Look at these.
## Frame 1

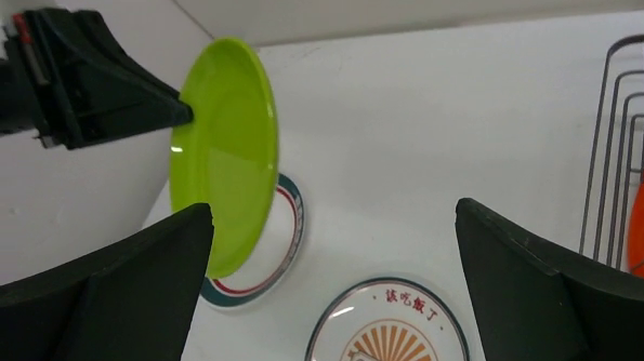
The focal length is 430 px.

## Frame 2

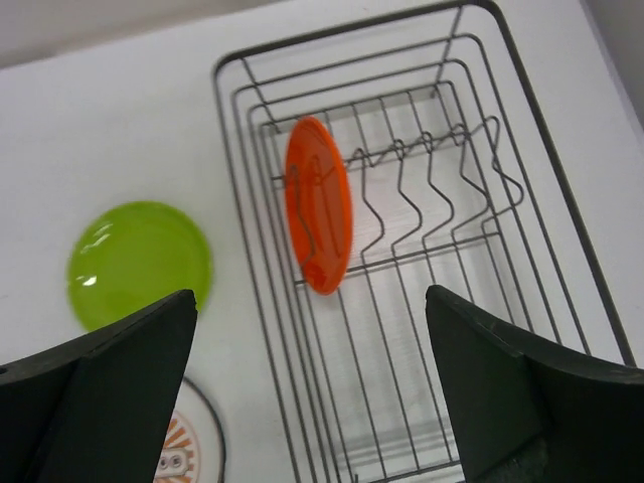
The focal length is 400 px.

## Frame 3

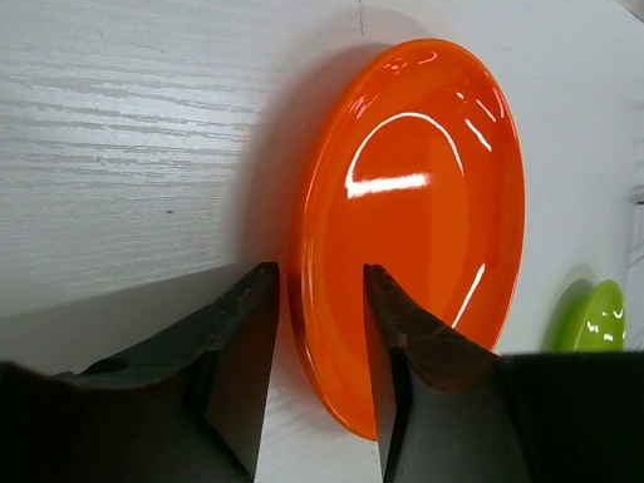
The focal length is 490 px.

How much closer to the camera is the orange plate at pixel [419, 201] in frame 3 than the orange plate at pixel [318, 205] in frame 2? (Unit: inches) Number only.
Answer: 5.1
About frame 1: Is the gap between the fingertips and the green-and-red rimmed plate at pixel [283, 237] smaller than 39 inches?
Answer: Yes
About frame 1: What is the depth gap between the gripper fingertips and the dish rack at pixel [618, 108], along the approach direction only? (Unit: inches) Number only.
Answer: 9.5
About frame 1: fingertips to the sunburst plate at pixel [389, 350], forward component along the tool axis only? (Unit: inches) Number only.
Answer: 1.7
